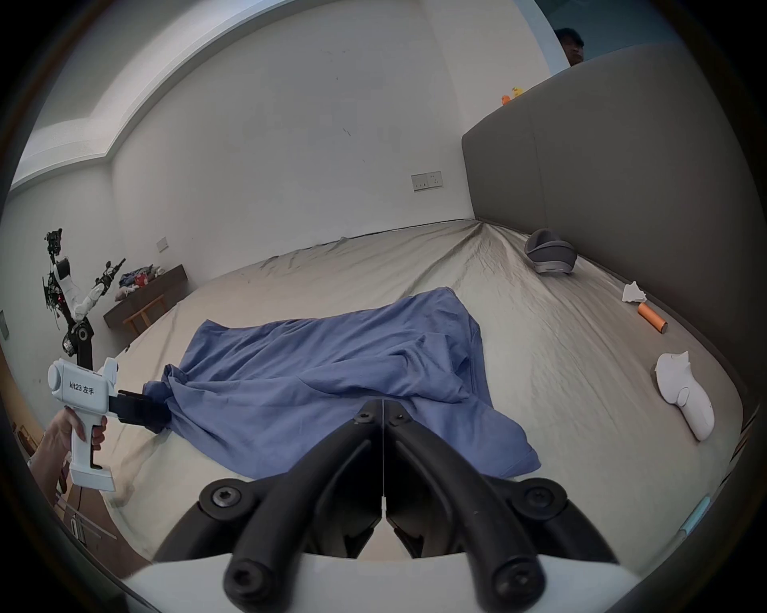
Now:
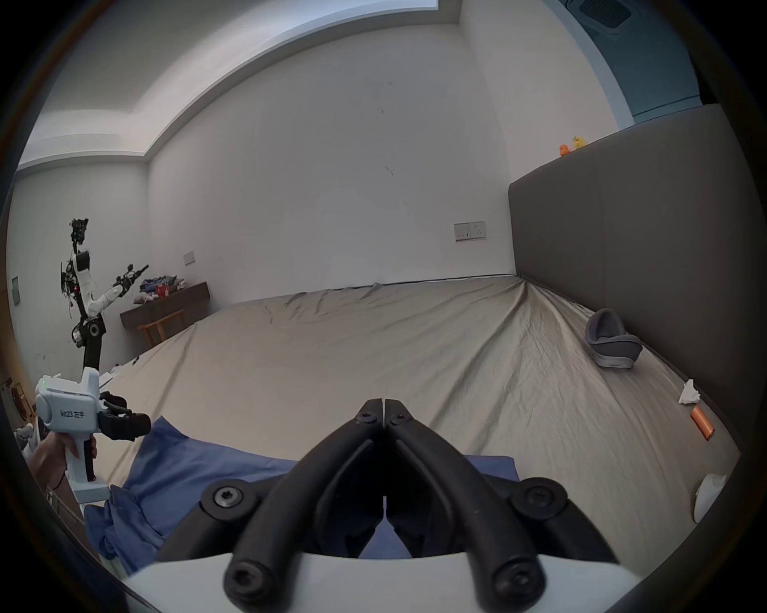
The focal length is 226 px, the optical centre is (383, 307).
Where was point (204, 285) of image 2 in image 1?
[180, 268]
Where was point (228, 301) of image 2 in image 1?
[205, 278]
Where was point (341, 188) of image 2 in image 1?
[302, 153]
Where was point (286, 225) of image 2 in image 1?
[253, 195]
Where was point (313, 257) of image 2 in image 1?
[281, 221]
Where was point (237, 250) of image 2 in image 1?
[208, 226]
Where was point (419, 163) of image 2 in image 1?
[374, 122]
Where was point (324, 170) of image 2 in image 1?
[285, 138]
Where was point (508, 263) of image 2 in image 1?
[466, 209]
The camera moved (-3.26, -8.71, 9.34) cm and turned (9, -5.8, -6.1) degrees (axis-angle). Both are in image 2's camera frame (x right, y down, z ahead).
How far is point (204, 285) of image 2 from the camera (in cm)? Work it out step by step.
Same point in image 1: (180, 268)
Lens distortion: too large to triangulate
Depth by eye ≈ 150.7 cm
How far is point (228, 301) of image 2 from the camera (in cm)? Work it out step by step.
Same point in image 1: (205, 278)
Lens distortion: too large to triangulate
Depth by eye ≈ 153.7 cm
